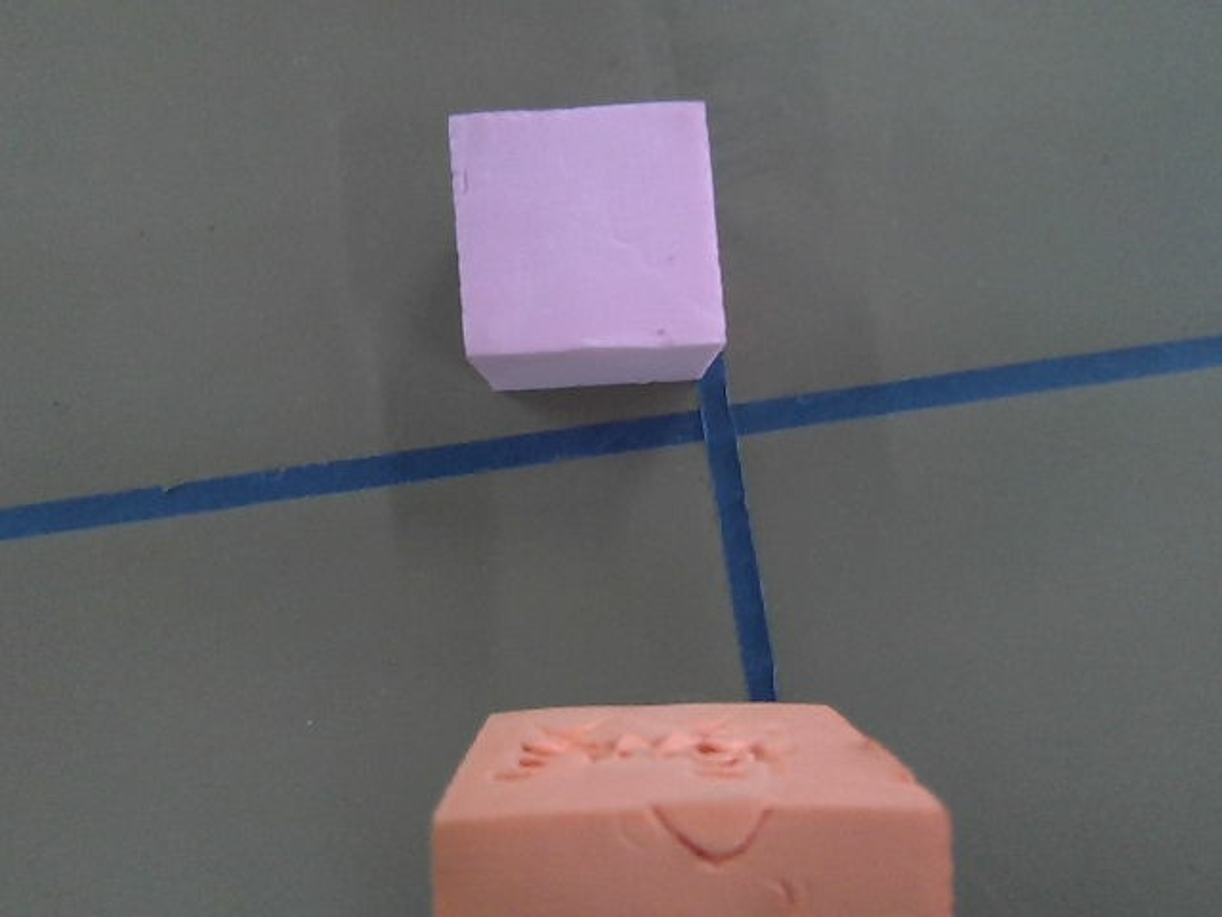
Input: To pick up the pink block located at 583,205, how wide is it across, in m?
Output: 0.061
